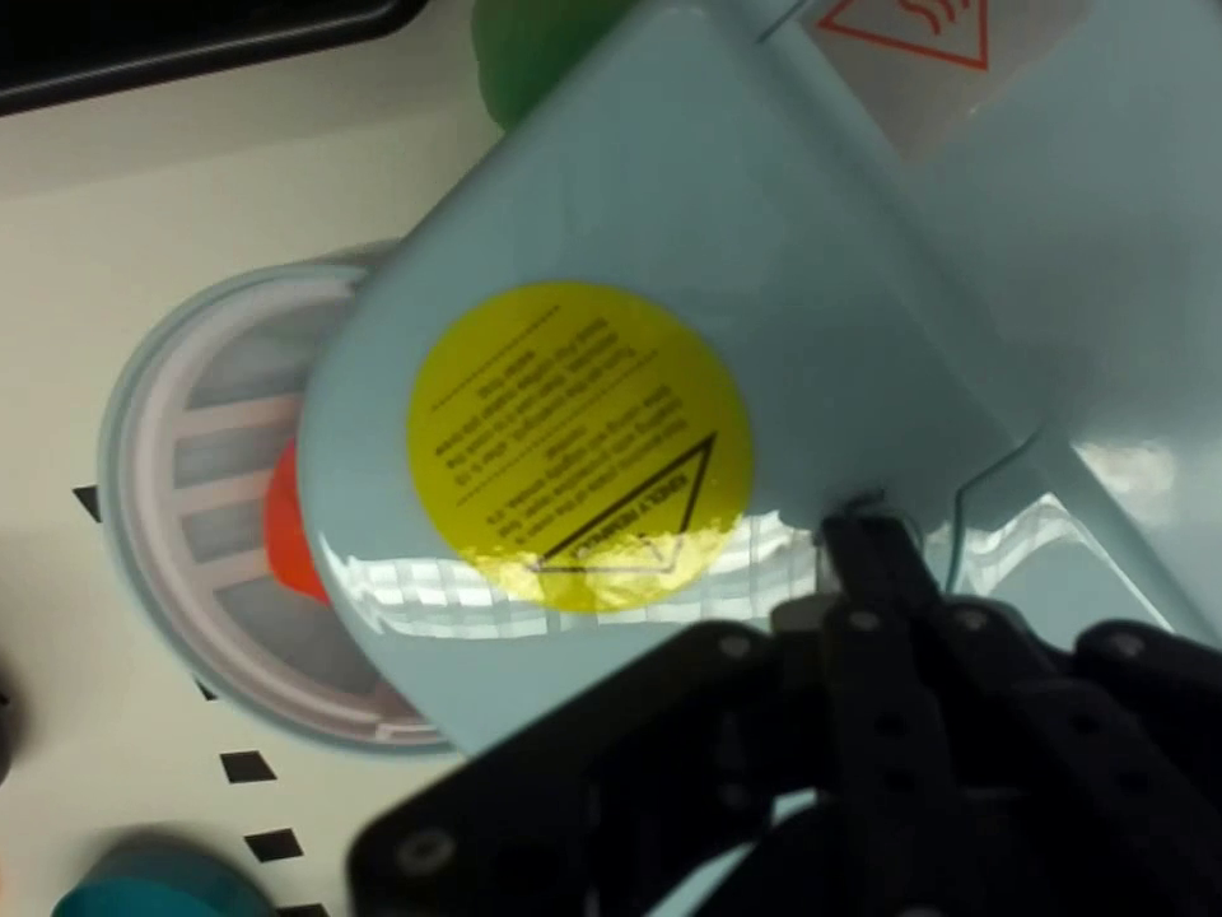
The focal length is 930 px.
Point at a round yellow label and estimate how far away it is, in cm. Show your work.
Pixel: (582, 454)
Opposite edges: (440, 340), (718, 552)
Span in the image = sqrt((718 - 440)**2 + (552 - 340)**2) = 350 px
Real span ~ 6.4 cm
Depth = focal length * real span / span in the image = 930 * 6.4 / 350 = 17.0 cm
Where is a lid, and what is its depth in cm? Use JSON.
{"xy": [208, 392], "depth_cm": 20.3}
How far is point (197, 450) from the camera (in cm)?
20.9
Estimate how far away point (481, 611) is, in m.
0.185
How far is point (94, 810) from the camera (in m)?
0.507
